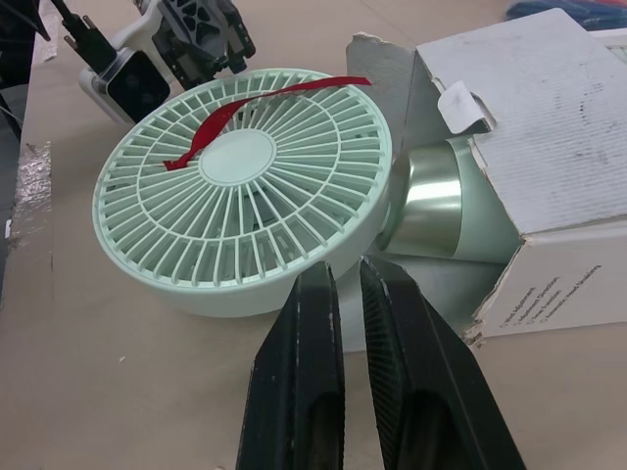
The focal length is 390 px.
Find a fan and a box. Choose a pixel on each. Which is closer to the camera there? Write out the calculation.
Fan: pixel (284, 195), depth ≈ 16.7 cm
Box: pixel (534, 77), depth ≈ 19.1 cm
Depths: 16.7 < 19.1
Closer to the camera: fan
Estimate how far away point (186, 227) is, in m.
0.168
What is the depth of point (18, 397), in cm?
19.0
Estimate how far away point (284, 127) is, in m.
0.193
